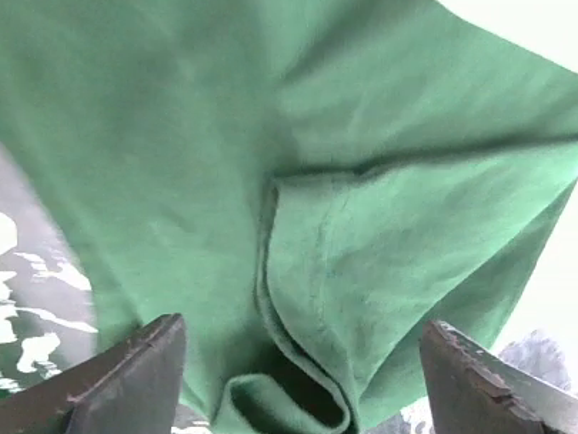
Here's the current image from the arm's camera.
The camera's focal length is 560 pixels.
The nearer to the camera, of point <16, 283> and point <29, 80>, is point <29, 80>.
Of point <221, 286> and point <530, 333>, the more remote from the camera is point <530, 333>.
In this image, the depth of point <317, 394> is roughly 8.7 inches.
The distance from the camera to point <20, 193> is 8.4 inches.
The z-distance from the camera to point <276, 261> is 8.8 inches.
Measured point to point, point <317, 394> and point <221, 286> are 2.3 inches apart.
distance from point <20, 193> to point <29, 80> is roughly 1.7 inches
